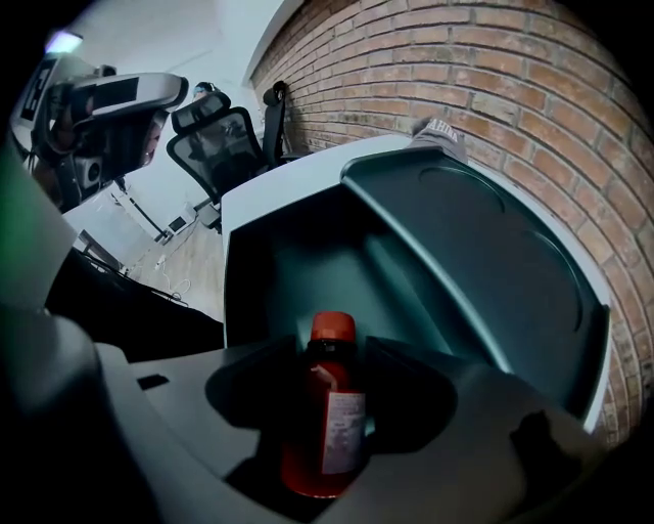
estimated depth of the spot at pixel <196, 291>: 120.3 cm
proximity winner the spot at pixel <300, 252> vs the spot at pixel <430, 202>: the spot at pixel <430, 202>
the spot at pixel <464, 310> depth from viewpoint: 5.8 cm
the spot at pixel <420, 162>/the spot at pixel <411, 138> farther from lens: the spot at pixel <411, 138>
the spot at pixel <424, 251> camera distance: 7.7 cm
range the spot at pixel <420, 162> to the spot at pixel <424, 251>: 12.4 cm
